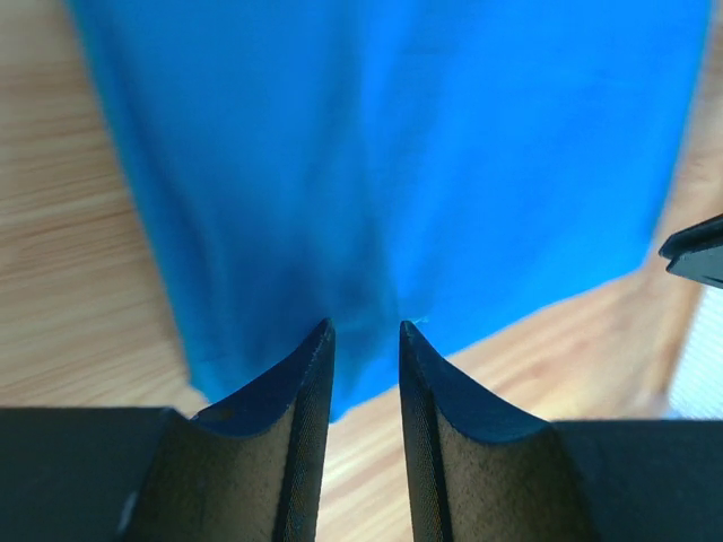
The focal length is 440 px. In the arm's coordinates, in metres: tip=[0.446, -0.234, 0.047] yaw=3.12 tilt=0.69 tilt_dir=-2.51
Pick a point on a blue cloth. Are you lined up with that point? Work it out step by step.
Blue cloth: at (447, 166)
Going straight down, the gripper lands at: (346, 317)
Offset right in the image ≈ 0.043 m
Offset up in the image ≈ 0.050 m
Image right, in the arm's axes = (cos(yaw), sin(yaw)) = (cos(3.12), sin(3.12)) = (-1.000, 0.022)
Image up, in the arm's axes = (-sin(yaw), cos(yaw)) = (-0.022, -1.000)
Move = offset right * image right + offset up * image up = 0.043 * (-1.000, 0.022) + 0.050 * (-0.022, -1.000) = (-0.044, -0.049) m
New position = tip + move = (0.446, -0.234) + (-0.044, -0.049) = (0.402, -0.283) m
Distance to move = sqrt((-0.044)^2 + (-0.049)^2) = 0.066 m
Lined up (within 0.02 m)? 0.066 >= 0.02, so no
